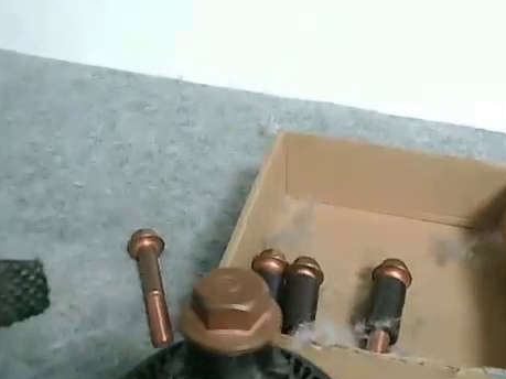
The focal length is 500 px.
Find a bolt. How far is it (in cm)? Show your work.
Position in the image: (229, 311)
Edge pixels: (230, 268), (230, 354)
Span in the image = 354 - 268 = 86 px
Actual span ≈ 2.0 cm
Distance from the camera = focal length × actual span / span in the image = 500 × 2.0 / 86 = 11.6 cm
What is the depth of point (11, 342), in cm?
24.1
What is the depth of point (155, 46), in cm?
48.2
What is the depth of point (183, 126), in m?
0.425
